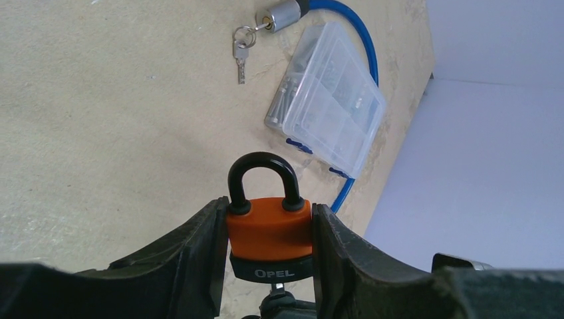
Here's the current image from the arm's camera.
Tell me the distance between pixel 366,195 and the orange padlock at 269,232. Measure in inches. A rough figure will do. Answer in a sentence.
Measured in 3D, the distance from pixel 366,195 to the orange padlock at 269,232 is 21 in.
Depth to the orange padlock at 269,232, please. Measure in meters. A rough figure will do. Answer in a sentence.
The range from the camera to the orange padlock at 269,232 is 0.13 m.
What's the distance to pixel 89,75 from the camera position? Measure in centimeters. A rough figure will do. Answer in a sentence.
From the lens, pixel 89,75 is about 19 cm away.
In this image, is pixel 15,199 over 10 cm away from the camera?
Yes
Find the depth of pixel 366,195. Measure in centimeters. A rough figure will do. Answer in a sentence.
The distance between the lens and pixel 366,195 is 62 cm.
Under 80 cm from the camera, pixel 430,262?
Yes
